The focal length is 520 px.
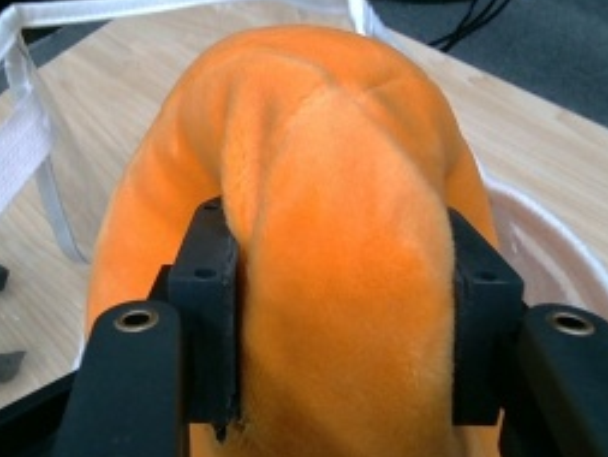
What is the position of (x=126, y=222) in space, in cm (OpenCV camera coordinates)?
(-4.8, -0.2, 13.7)

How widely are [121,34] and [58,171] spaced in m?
0.29

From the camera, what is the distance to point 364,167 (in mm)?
77

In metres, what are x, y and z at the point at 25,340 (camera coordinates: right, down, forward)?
(-0.185, 0.074, 0.339)

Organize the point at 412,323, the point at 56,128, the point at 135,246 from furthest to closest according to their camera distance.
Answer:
the point at 56,128
the point at 135,246
the point at 412,323

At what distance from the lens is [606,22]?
1401mm

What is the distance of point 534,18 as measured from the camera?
142.4 centimetres

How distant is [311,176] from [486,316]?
0.108 ft

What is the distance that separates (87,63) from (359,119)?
481 millimetres

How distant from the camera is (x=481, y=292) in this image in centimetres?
7.7

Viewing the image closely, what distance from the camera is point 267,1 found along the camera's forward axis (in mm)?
248

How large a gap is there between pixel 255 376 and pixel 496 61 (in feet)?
4.69

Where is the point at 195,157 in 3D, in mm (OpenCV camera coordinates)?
(-25, -16, 117)

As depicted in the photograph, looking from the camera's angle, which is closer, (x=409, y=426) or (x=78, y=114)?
(x=409, y=426)

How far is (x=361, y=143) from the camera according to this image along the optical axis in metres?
0.08

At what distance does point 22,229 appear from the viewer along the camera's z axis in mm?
386

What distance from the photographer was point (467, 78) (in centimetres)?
44.0

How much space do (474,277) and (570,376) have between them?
2.0 cm

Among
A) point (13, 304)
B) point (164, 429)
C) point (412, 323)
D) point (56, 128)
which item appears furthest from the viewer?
point (13, 304)

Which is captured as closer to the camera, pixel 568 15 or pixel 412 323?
pixel 412 323

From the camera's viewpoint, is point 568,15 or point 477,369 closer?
point 477,369

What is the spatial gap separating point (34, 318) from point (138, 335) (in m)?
0.33

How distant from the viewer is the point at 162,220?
0.424ft
